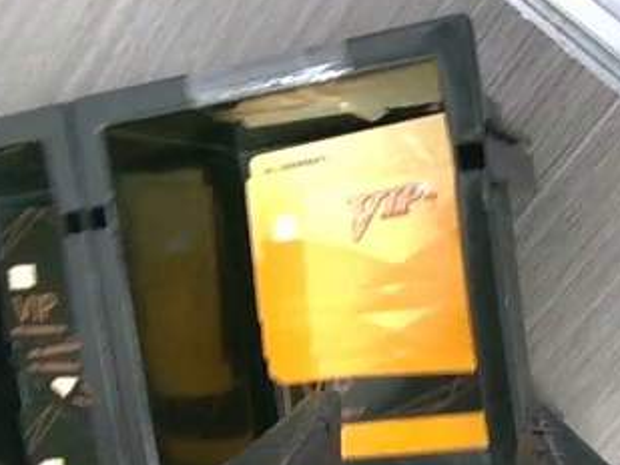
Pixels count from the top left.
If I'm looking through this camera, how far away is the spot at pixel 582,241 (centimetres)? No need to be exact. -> 26 centimetres.
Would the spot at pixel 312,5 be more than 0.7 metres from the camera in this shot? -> No.
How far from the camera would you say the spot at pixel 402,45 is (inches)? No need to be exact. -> 8 inches.
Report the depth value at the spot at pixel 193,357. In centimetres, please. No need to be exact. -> 26 centimetres.
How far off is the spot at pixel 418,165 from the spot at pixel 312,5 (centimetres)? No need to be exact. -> 8 centimetres.
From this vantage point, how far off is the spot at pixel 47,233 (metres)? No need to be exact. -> 0.34 metres.
